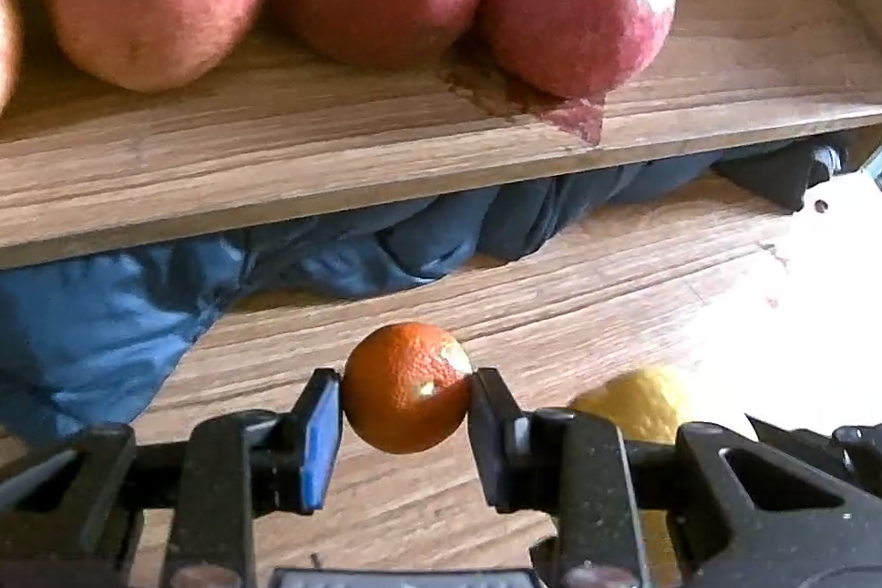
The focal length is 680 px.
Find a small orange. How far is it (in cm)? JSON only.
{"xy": [405, 389], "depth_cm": 13.8}
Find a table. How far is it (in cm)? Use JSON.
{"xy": [627, 284], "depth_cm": 28.1}
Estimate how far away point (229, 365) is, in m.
0.22
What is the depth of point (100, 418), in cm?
19.0
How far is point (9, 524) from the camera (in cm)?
6.3
